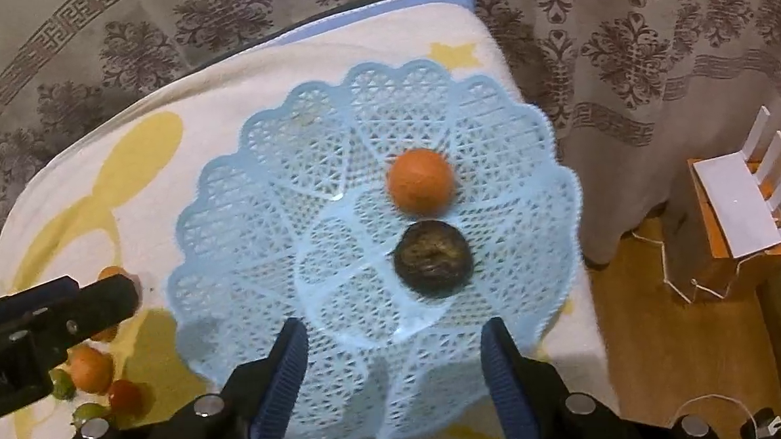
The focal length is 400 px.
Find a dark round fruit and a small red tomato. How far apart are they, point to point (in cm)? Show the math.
Dark round fruit: at (433, 254), depth ~ 19.7 cm
Small red tomato: at (126, 399), depth ~ 22.5 cm
Offset across the image ~ 23.8 cm
Depth offset = 22.5 - 19.7 = 2.8 cm
Total distance = sqrt(offset across the image**2 + depth offset**2) = sqrt(23.8**2 + 2.8**2) = 24.0 cm
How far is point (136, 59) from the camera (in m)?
0.454
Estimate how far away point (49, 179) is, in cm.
45.2
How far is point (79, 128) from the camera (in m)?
0.522
